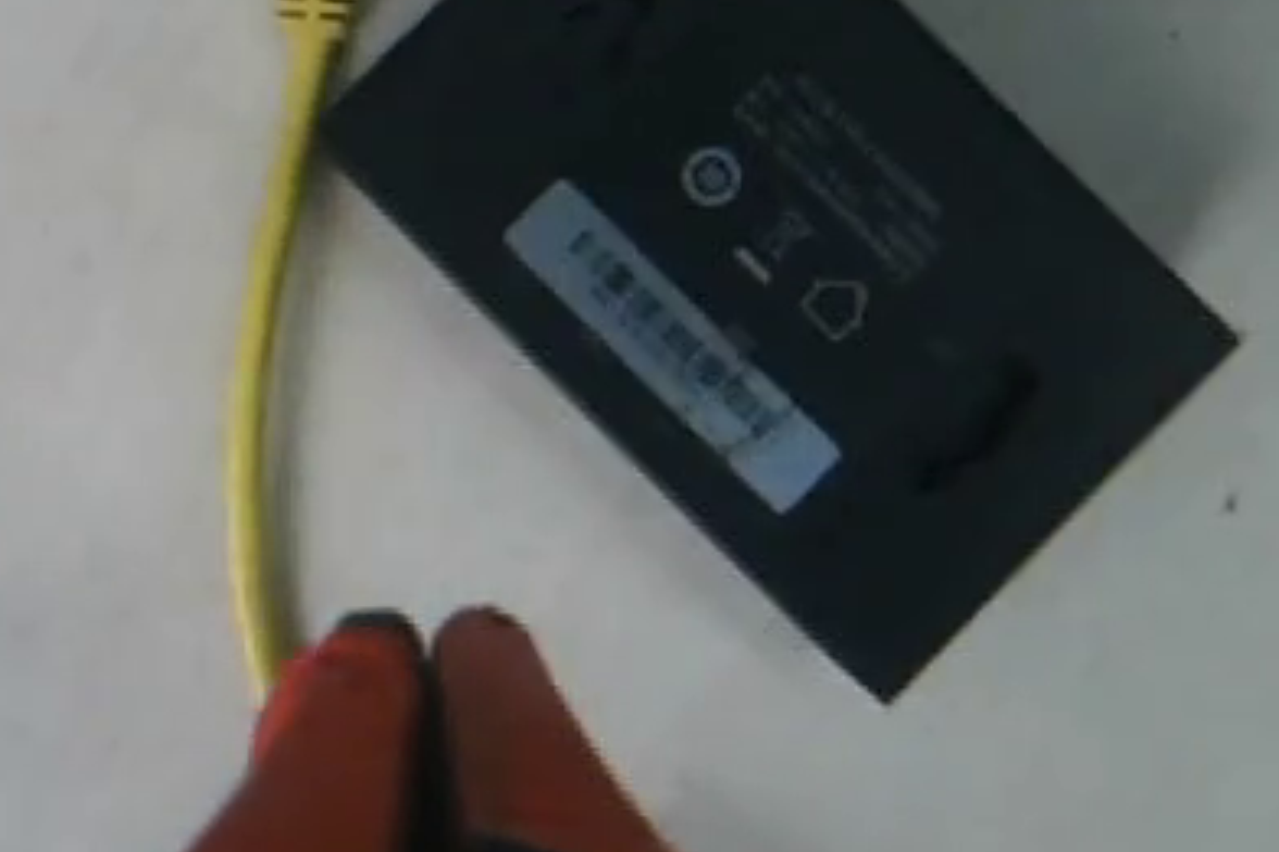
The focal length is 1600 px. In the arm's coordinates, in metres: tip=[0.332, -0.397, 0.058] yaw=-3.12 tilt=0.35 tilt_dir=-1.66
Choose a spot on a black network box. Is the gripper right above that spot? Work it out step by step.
Black network box: pixel (667, 135)
Spot straight below the gripper: (409, 570)
Gap right in the picture ≈ 0.025 m
Gap up in the picture ≈ 0.048 m
Picture right, in the arm's axes = (cos(yaw), sin(yaw)) = (cos(-3.12), sin(-3.12)) = (-1.000, -0.022)
Picture up, in the arm's axes = (-sin(yaw), cos(yaw)) = (0.022, -1.000)
Move = gap right · picture right + gap up · picture up = 0.025 · (-1.000, -0.022) + 0.048 · (0.022, -1.000) = (-0.024, -0.049) m
New position = tip + move = (0.332, -0.397) + (-0.024, -0.049) = (0.308, -0.446) m
Distance to move = √((-0.024)² + (-0.049)²) = 0.055 m
Lined up (within 0.02 m)? 0.055 ≥ 0.02, so no
